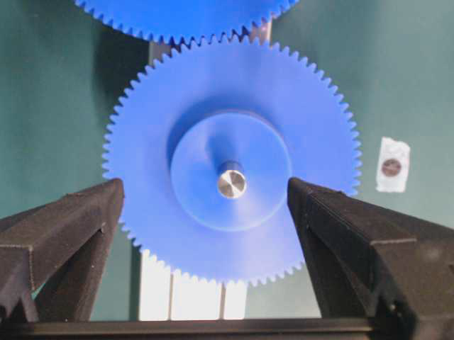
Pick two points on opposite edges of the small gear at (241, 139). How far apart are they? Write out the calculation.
Actual span: about 12.1 cm
Endpoints: (155, 254), (303, 58)
Span in the image = sqrt((303 - 155)^2 + (254 - 58)^2) = 246 px
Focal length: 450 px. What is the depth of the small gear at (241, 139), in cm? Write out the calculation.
Distance from the camera = focal length * actual span / span in the image = 450 * 12.1 / 246 = 22.1 cm
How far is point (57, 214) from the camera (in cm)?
12.0
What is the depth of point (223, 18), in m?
0.211
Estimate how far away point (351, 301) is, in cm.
12.6
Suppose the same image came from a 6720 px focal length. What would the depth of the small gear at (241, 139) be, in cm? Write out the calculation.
Distance from the camera = focal length * actual span / span in the image = 6720 * 12.1 / 246 = 330.5 cm
